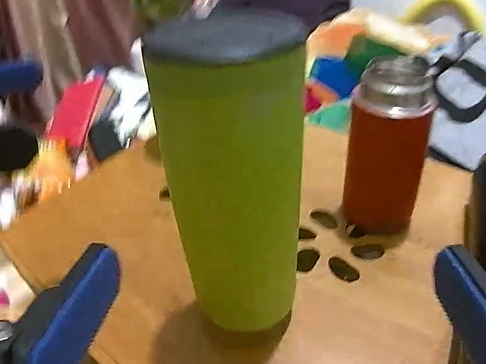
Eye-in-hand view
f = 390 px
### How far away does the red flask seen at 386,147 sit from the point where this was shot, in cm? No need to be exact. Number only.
26

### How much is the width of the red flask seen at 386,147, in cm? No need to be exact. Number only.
6

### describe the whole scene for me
A tall green tumbler with a dark lid and a smaller red flask with a metal neck stand on a wooden table with dark oval marks on its surface. Blue-tipped gripper fingers show at the left and right edges. The background is a blurry clutter of colorful items.

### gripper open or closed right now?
The gripper looks open, with its blue-tipped fingers spread wide apart.

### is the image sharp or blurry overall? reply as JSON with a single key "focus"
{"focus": "blurry"}

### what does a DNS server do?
It translates domain names into IP addresses so computers can find each other on a network.

